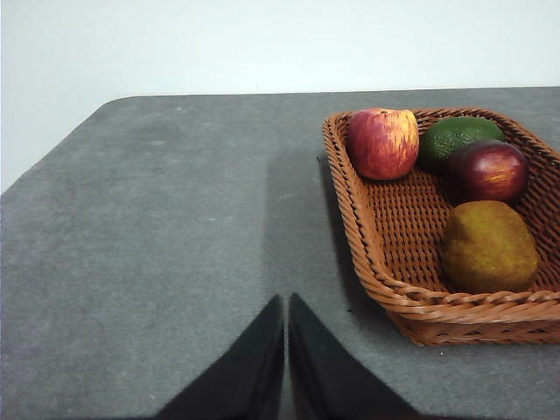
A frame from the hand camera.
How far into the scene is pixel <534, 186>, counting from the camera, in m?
about 0.342 m
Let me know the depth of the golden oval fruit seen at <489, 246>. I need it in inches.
about 9.8 in
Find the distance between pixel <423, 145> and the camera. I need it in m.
about 0.405 m
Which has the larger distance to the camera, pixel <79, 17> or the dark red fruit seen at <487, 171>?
pixel <79, 17>
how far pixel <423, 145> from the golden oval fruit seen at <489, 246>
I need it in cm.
about 17.9 cm
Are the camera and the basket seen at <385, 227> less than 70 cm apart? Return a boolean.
true
